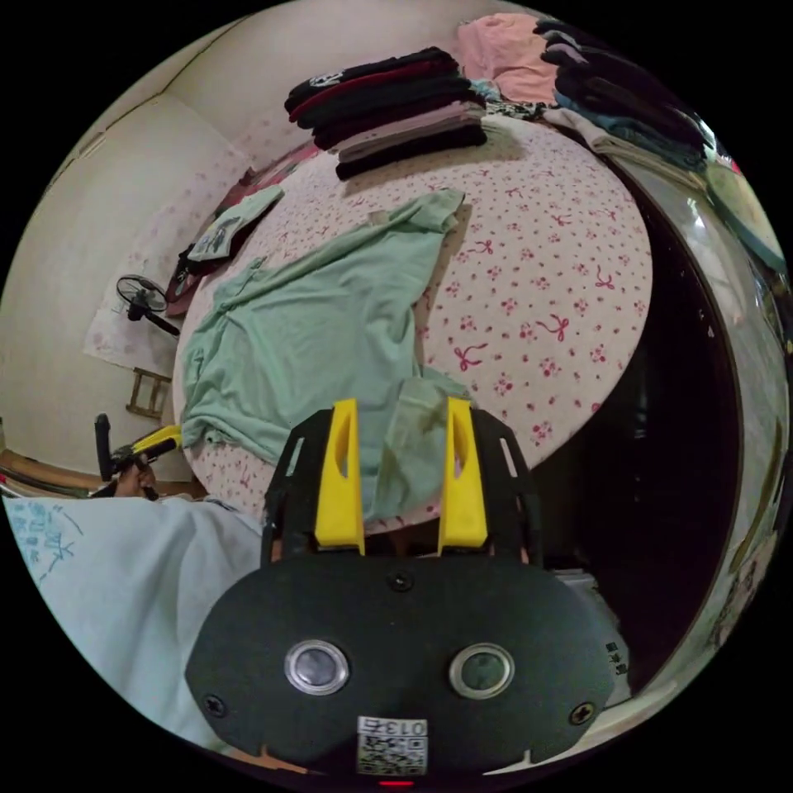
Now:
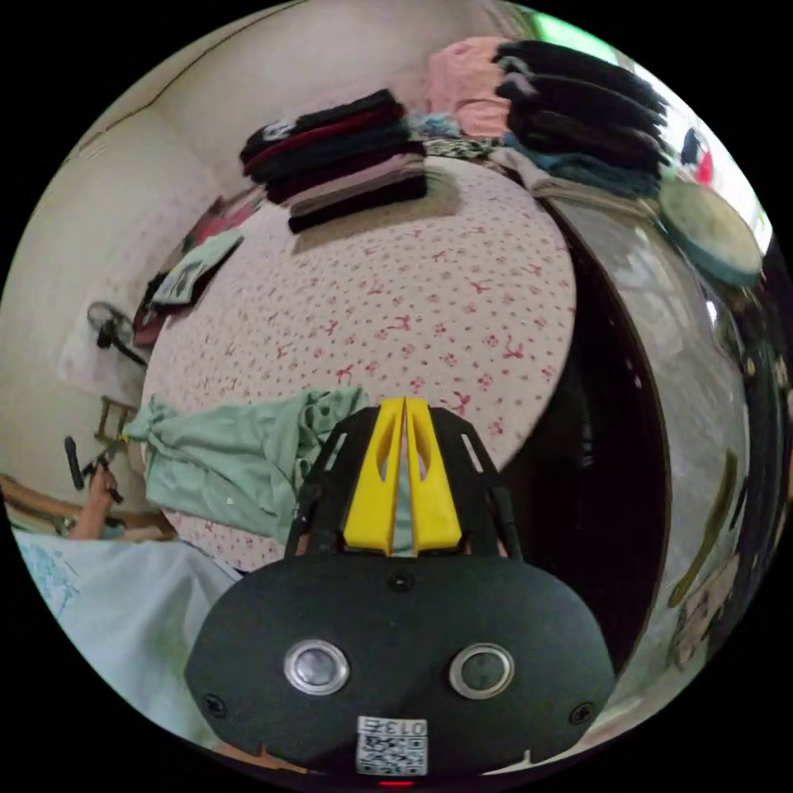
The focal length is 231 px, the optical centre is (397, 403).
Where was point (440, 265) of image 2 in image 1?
[516, 199]
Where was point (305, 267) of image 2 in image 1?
[361, 204]
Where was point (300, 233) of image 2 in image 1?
[349, 179]
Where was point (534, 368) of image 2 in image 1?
[627, 302]
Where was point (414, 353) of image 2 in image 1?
[503, 276]
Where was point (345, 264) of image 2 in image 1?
[408, 199]
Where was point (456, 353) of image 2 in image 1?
[549, 278]
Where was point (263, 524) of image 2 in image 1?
hidden
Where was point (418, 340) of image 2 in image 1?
[505, 263]
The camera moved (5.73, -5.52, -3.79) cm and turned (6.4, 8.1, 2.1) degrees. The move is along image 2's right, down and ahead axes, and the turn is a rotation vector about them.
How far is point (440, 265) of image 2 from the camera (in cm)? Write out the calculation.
Same point in image 1: (516, 199)
Lens distortion: too large to triangulate
Estimated depth ≈ 32.0 cm
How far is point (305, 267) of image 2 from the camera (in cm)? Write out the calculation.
Same point in image 1: (361, 204)
Lens distortion: too large to triangulate
Estimated depth ≈ 41.2 cm
